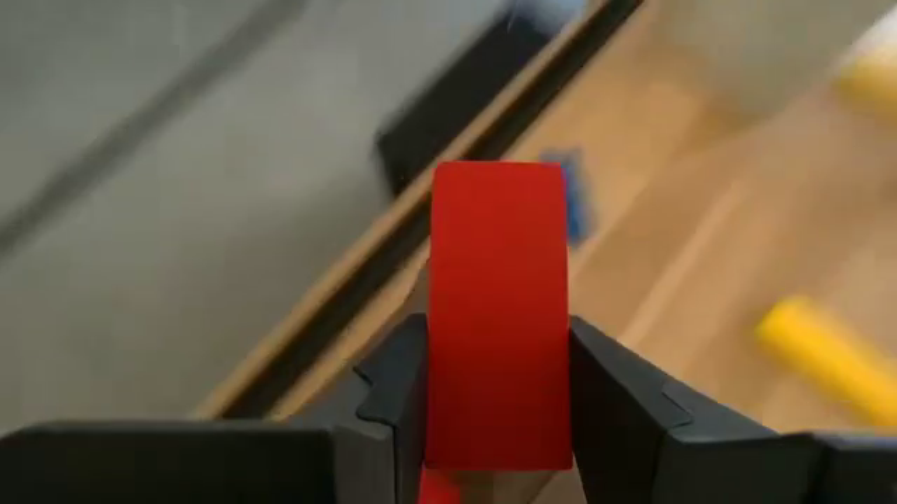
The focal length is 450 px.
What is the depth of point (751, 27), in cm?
31.4
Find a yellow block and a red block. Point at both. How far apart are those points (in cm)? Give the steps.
Yellow block: at (810, 340), depth ≈ 29.0 cm
Red block: at (496, 371), depth ≈ 9.1 cm
Difference in the image plane ≈ 22.6 cm
Depth difference = 29.0 - 9.1 = 19.9 cm
Total distance = sqrt(difference in the image plane^2 + depth difference^2) = sqrt(22.6^2 + 19.9^2) = 30.1 cm
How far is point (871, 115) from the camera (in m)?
0.367
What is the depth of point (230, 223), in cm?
128.6
